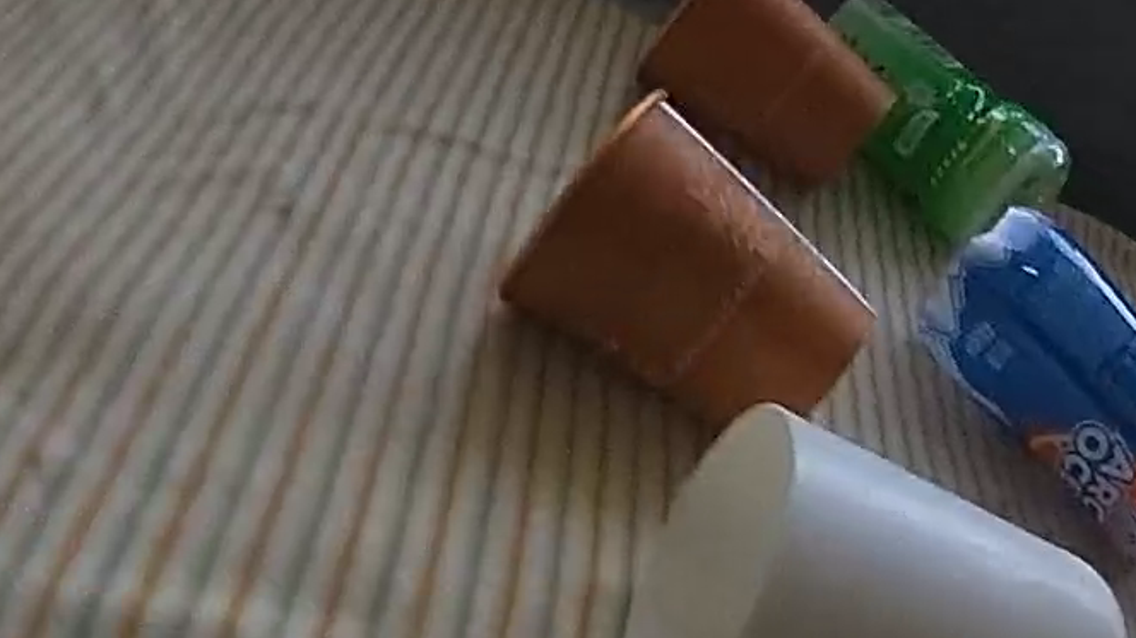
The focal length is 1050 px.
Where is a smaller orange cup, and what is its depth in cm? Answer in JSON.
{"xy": [769, 86], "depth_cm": 37.5}
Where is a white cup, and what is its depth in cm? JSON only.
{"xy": [871, 625], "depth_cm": 18.4}
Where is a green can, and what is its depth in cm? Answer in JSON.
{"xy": [948, 120], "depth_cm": 40.2}
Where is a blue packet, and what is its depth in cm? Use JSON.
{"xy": [1076, 385], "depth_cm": 31.7}
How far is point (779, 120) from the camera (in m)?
0.380
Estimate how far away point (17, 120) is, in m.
0.271
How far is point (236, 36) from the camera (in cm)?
33.8
